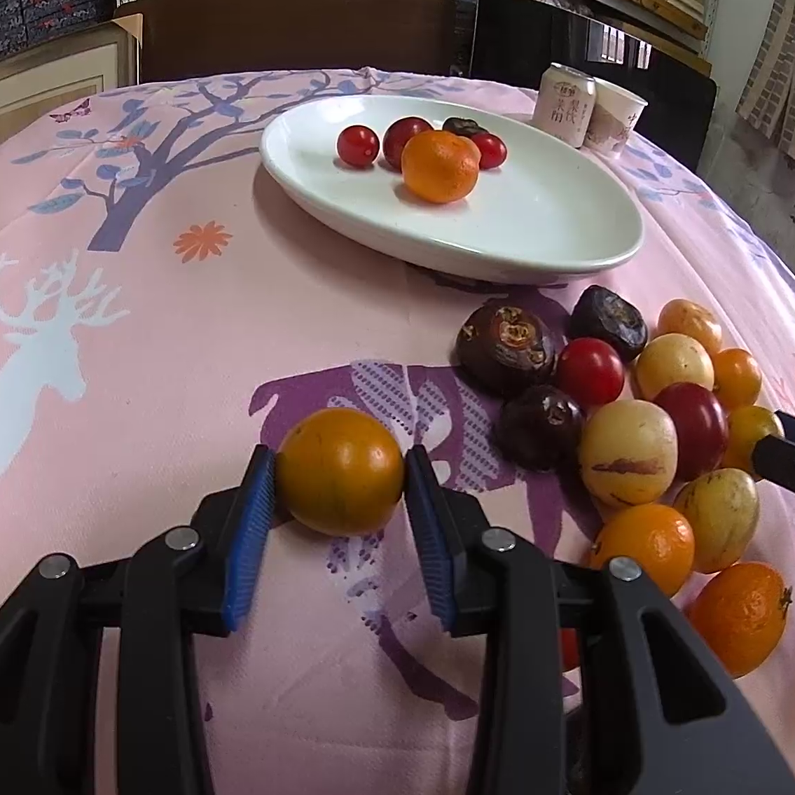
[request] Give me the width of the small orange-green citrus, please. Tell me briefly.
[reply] Looks like 0.034 m.
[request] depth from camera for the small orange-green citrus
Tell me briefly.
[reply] It's 0.102 m away.
